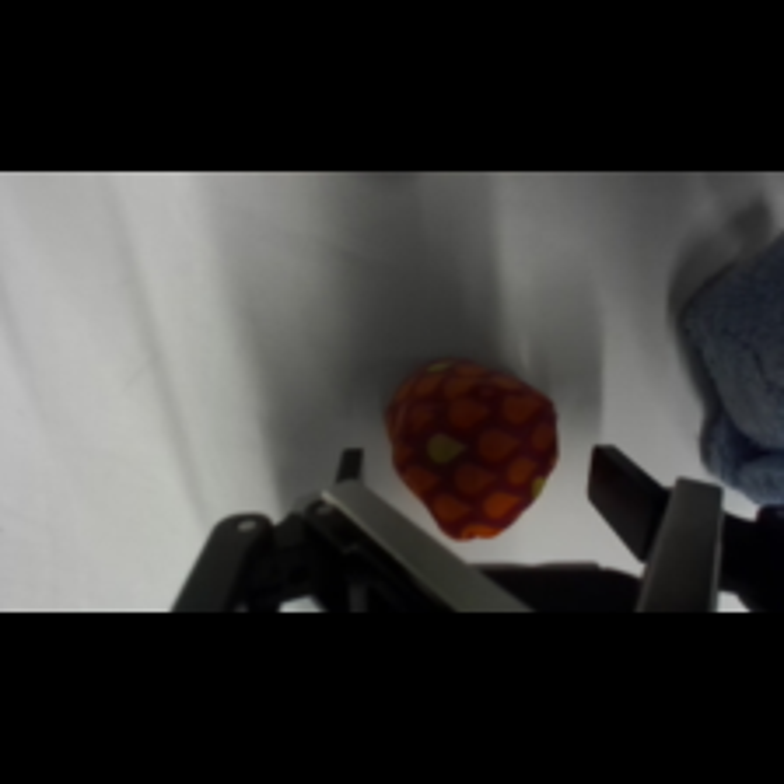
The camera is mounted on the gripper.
the red ball span across (metres):
0.068
estimated depth of the red ball (metres):
0.156
